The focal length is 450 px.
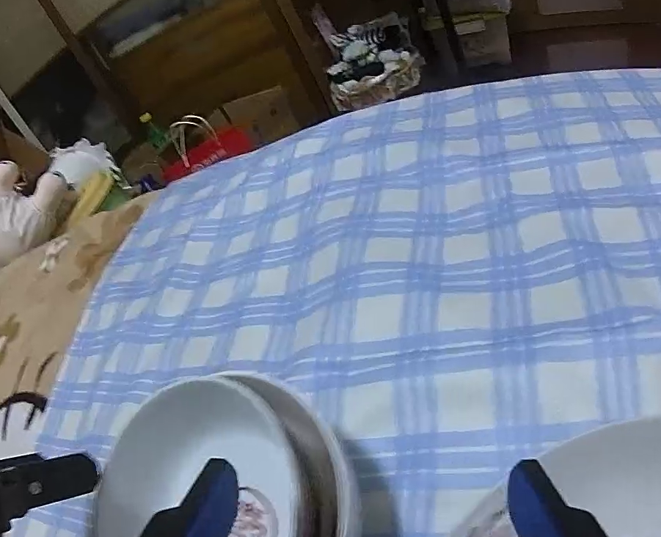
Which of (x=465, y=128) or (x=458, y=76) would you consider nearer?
(x=465, y=128)

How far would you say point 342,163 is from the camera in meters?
0.40

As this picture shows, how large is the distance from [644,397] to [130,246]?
50.9 cm

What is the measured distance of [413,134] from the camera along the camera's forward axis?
0.39 metres

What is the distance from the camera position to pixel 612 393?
16.8 cm

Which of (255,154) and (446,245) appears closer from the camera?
(446,245)

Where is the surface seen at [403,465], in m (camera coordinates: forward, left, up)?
(0.197, -0.034, -0.092)

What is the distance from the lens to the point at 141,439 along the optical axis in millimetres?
196

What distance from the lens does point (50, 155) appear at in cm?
113.3

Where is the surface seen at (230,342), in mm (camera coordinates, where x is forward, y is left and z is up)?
(311, 71, -50)

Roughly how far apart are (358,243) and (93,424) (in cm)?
25.1

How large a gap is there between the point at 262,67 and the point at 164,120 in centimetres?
44.5

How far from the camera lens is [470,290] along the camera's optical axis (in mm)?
248

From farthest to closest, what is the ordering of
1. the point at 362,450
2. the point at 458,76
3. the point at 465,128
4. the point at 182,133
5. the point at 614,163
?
the point at 458,76 → the point at 182,133 → the point at 465,128 → the point at 614,163 → the point at 362,450

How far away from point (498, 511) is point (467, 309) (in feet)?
0.39

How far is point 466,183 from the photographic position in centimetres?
31.9

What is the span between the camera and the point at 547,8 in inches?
61.40

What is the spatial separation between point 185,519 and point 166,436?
13.0 cm

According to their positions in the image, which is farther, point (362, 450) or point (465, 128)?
point (465, 128)

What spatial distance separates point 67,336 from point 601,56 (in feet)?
5.86

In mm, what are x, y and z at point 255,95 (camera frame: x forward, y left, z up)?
(1294, 231, 528)

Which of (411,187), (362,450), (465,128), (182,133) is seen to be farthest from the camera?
(182,133)

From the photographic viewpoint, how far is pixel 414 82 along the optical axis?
125.3cm
